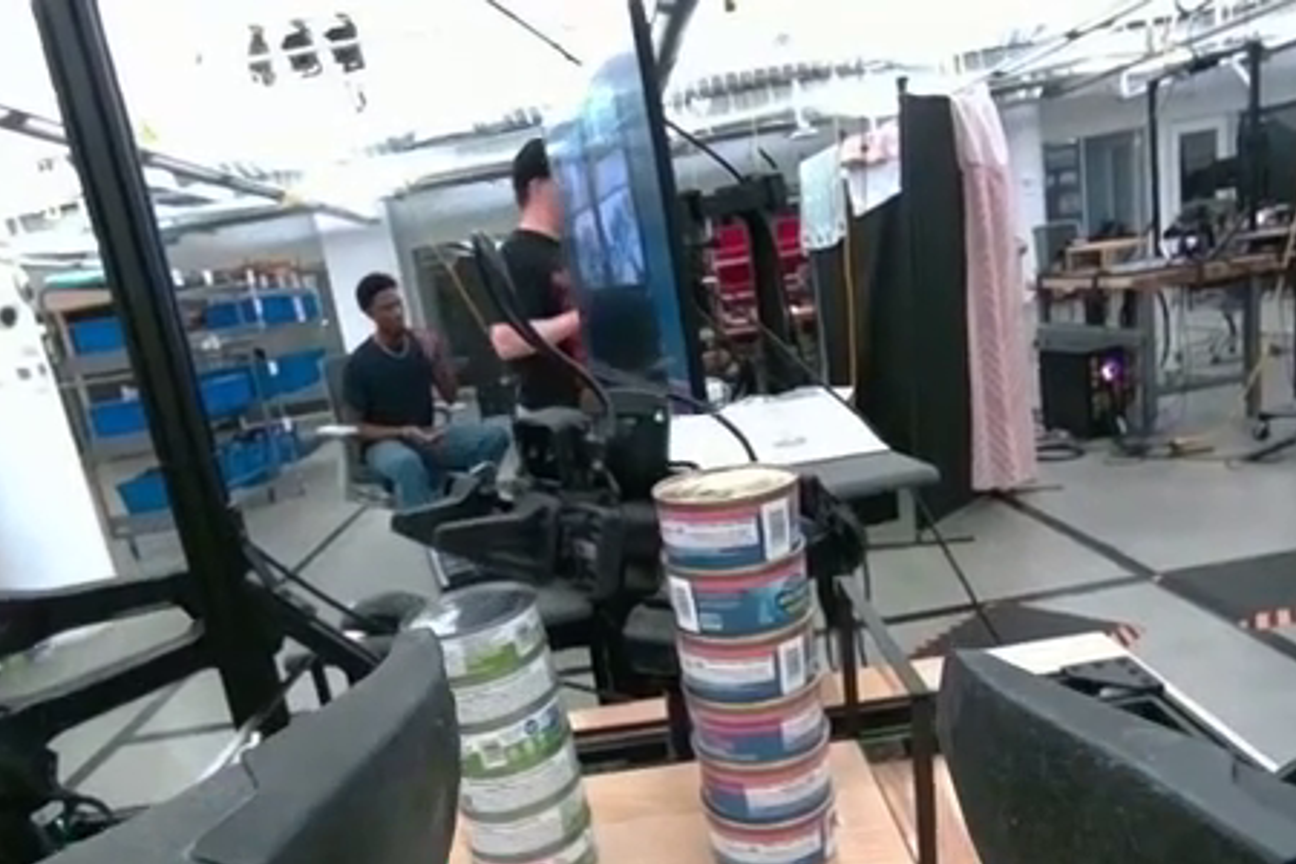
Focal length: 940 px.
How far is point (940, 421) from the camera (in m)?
4.377
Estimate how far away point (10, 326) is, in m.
3.945
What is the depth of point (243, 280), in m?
5.089
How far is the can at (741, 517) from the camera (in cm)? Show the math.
Physical size: about 7.8 cm
Edge pixels: (661, 527), (798, 511)
Size in the image = sqrt((798 - 661)^2 + (527 - 511)^2) = 138 px
Distance = focal length * physical size / size in the image = 940 * 7.8 / 138 = 53.1 cm
